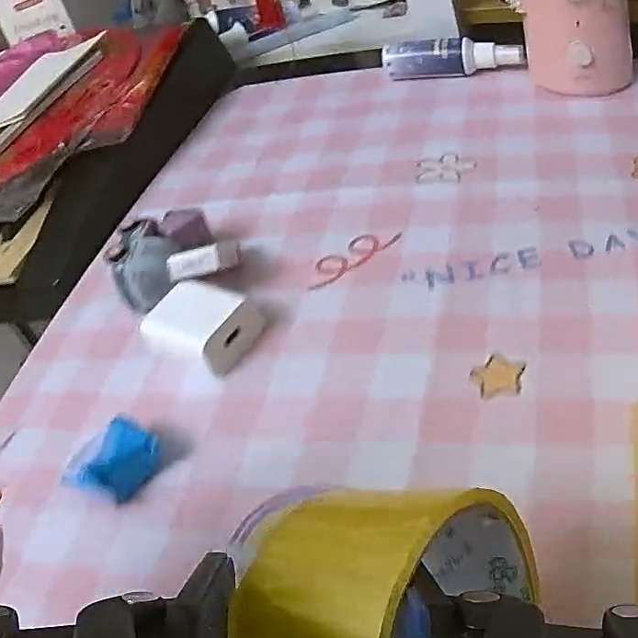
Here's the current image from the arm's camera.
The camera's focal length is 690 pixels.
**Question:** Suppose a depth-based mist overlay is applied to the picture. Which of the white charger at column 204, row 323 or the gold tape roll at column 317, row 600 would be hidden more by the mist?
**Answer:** the white charger

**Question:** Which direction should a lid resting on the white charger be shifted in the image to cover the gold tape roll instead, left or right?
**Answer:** right

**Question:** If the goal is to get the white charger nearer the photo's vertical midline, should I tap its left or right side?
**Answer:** left

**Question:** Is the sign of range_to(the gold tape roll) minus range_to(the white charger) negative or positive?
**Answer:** negative

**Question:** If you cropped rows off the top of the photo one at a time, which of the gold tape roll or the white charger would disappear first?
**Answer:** the white charger

